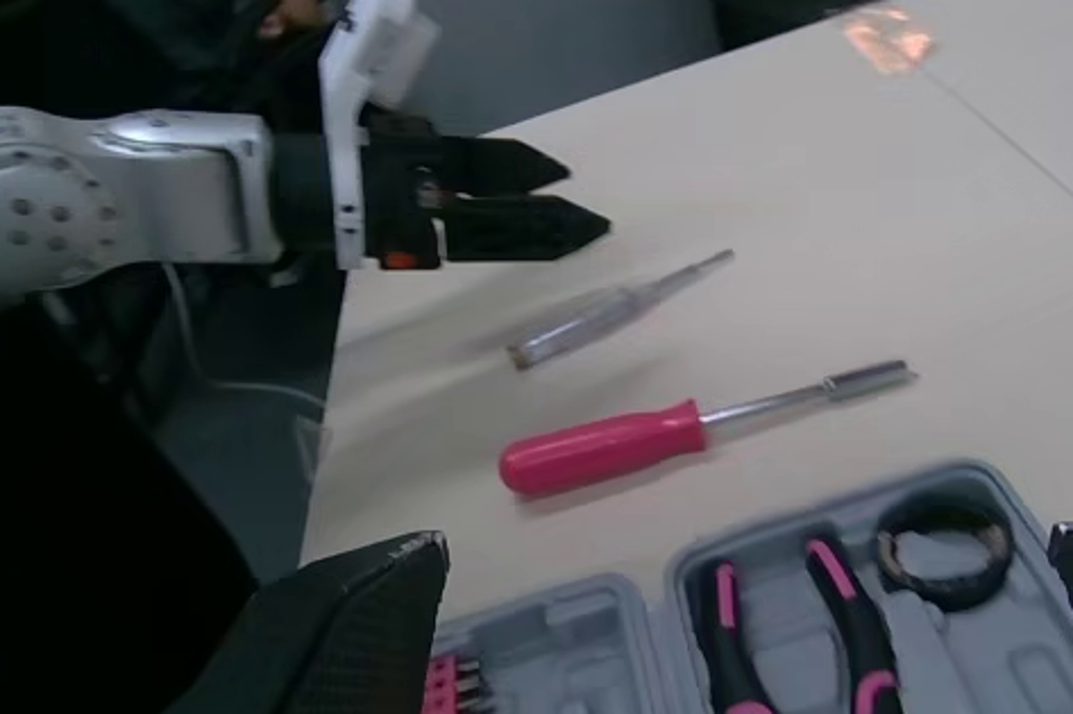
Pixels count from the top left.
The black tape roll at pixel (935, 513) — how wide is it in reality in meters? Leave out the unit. 0.042
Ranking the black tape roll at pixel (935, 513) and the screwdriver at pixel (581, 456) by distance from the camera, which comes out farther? screwdriver
